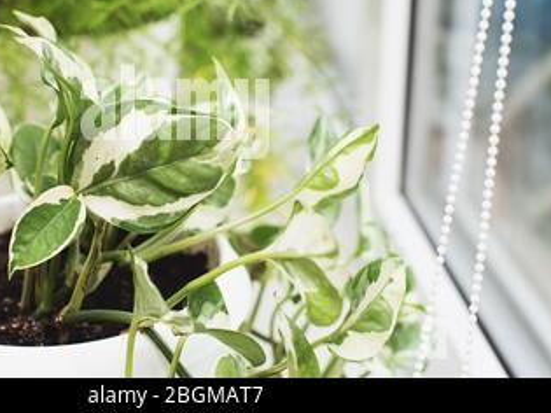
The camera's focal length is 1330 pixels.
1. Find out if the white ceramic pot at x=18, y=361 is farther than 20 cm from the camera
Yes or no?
yes
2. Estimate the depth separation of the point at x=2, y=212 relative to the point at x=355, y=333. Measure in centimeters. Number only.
10.3
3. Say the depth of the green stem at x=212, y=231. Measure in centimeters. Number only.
53.4
